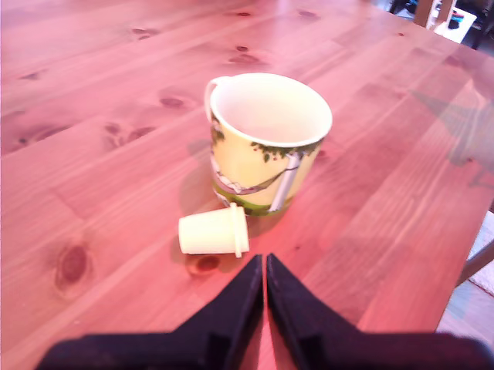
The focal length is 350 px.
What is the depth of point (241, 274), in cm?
11.0
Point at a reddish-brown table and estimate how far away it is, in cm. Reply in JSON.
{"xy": [93, 153], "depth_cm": 28.9}
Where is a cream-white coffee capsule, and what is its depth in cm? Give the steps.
Pixel: (214, 231)
Opposite edges: (179, 235), (247, 229)
Span in pixels = √((247 − 179)² + (235 − 229)²) = 68 px
Actual span ≈ 4.5 cm
Depth = focal length × actual span / span in pixels = 350 × 4.5 / 68 = 23.2 cm
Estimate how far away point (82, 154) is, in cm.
28.7
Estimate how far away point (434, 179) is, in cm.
33.3
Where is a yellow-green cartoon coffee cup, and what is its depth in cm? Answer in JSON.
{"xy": [266, 147], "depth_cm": 21.1}
